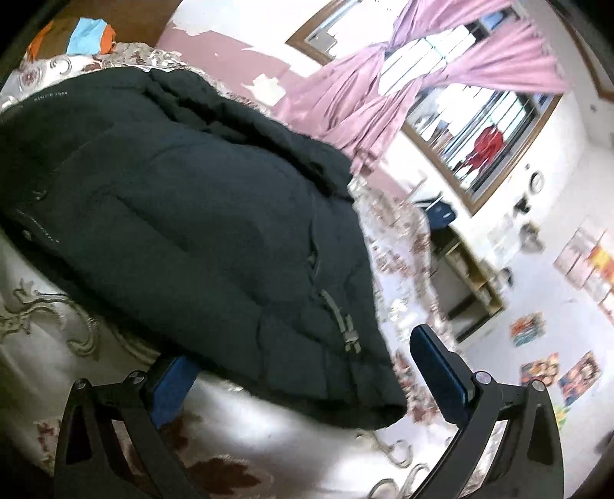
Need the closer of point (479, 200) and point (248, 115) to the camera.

Point (248, 115).

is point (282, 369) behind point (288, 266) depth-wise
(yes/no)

No.

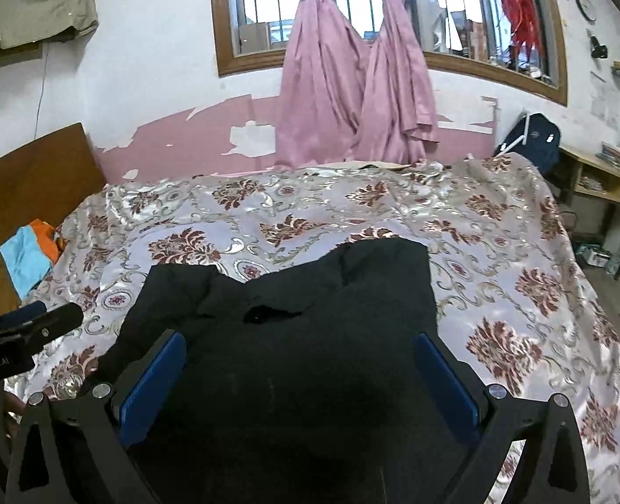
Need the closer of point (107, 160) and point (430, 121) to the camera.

Point (430, 121).

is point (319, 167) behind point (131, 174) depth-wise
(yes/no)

No.

